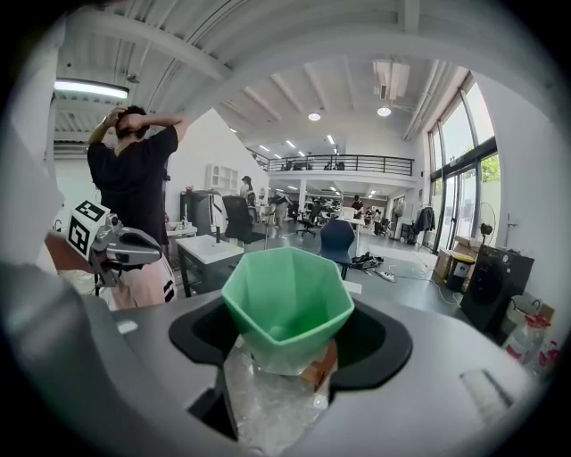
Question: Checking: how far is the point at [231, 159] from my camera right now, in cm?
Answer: Depth: 392.0 centimeters.

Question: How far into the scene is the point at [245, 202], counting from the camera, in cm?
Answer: 155.4 centimeters from the camera.

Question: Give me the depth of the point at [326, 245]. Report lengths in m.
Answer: It's about 1.750 meters away.

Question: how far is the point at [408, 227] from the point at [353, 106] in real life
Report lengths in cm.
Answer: That's roughly 597.0 centimeters.

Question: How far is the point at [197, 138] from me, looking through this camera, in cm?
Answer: Looks like 269.5 centimeters.

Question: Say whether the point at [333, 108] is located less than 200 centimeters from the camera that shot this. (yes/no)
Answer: no

